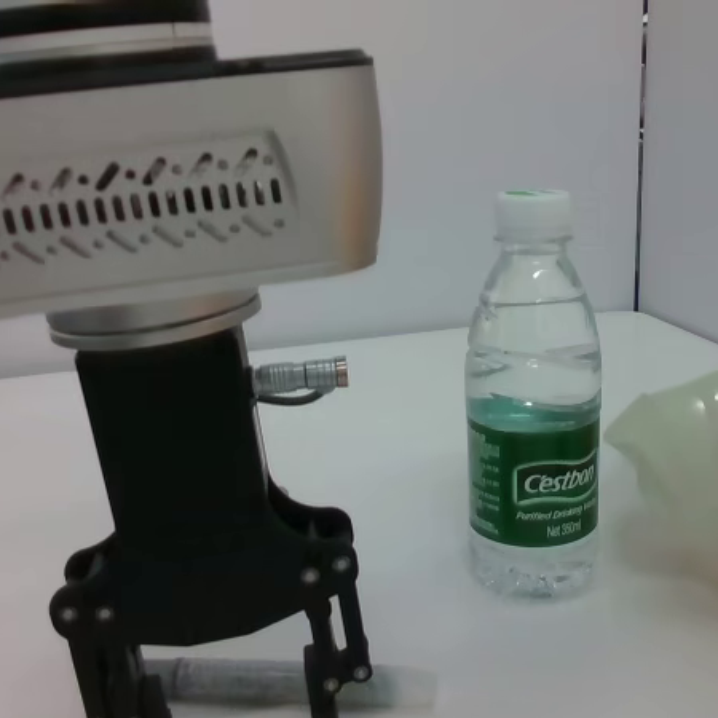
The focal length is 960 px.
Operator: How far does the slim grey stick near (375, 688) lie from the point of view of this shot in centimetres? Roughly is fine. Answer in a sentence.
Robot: The slim grey stick near (375, 688) is at a depth of 36 centimeters.
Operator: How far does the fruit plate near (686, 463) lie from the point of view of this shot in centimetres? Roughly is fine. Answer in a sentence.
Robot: The fruit plate near (686, 463) is at a depth of 52 centimeters.
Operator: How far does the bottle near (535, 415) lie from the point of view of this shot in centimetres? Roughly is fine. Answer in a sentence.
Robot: The bottle near (535, 415) is at a depth of 40 centimeters.
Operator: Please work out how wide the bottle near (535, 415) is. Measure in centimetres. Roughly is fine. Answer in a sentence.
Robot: The physical width of the bottle near (535, 415) comes out to 6 centimeters.
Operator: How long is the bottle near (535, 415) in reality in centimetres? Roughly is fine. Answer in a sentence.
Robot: The actual length of the bottle near (535, 415) is close to 18 centimeters.
